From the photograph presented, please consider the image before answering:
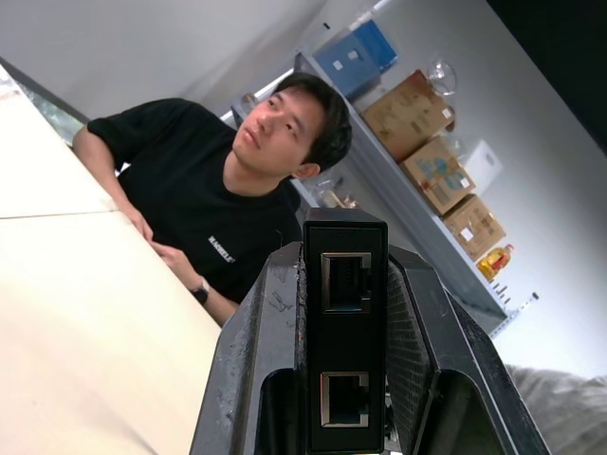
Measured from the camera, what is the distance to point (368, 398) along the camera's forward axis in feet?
0.279

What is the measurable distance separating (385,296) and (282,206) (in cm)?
81.4

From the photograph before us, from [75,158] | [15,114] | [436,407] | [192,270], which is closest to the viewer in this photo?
[436,407]

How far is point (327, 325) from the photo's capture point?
0.278 ft

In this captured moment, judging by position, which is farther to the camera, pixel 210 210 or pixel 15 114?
pixel 210 210

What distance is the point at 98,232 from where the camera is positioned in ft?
1.573

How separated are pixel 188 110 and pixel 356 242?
88.5 centimetres

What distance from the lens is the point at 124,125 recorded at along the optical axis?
0.829 m

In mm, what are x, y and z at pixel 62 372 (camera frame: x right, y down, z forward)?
(-165, 98, 252)

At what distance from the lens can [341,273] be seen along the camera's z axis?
0.086m

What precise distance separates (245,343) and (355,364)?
0.032m

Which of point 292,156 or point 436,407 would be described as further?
point 292,156

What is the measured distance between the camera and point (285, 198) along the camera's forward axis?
0.906 meters

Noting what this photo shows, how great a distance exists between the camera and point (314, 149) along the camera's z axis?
804mm

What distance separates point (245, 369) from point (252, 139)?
752 mm

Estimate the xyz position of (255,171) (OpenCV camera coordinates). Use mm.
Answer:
(-106, -125, 818)

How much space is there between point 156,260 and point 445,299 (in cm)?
65.2

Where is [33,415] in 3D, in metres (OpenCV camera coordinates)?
(-0.155, 0.107, 0.211)

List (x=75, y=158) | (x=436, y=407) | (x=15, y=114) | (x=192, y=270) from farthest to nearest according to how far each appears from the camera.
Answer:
(x=192, y=270) > (x=75, y=158) > (x=15, y=114) > (x=436, y=407)

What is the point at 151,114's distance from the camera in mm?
853

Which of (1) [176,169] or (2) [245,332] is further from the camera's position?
(1) [176,169]

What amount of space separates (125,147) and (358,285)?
871 millimetres

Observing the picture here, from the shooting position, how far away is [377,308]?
0.084m
